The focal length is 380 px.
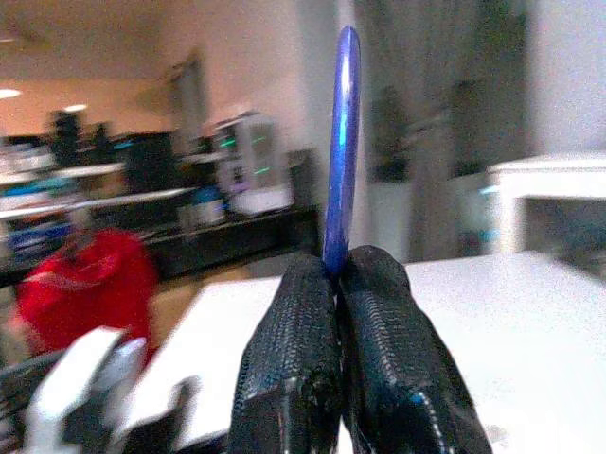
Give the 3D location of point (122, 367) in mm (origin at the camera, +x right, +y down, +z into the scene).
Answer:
(-90, 72, 190)

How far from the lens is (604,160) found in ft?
2.703

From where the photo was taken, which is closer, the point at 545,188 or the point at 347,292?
the point at 347,292

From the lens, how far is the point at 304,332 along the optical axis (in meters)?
0.063

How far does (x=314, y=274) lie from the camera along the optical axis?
0.266 ft

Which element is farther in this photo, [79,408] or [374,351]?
[79,408]

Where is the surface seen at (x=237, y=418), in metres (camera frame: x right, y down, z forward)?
(-0.010, 0.030, 0.058)

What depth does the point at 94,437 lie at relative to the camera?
0.170 metres

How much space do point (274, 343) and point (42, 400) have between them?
0.523 ft

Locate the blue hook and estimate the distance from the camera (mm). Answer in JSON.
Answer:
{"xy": [339, 142], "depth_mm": 78}

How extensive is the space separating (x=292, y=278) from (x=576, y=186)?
3.220 feet

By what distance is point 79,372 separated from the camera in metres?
0.175

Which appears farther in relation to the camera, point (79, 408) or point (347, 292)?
point (79, 408)

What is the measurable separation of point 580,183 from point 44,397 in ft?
3.283

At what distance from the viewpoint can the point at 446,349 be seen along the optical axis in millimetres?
65

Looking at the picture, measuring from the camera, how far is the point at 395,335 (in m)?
0.063

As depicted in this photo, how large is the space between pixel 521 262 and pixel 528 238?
6.61 inches

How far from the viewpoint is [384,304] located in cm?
7.0
